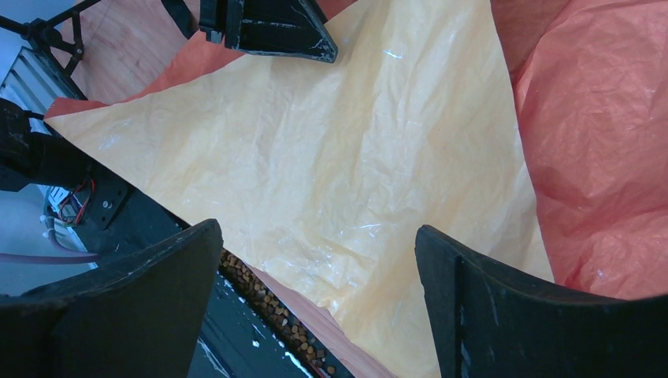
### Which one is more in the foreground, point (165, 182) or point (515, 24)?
point (515, 24)

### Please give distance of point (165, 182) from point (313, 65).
0.203 metres

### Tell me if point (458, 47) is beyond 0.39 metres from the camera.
no

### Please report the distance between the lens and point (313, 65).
0.281 metres

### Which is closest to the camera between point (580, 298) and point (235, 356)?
point (580, 298)

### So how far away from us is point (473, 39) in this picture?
0.205 metres

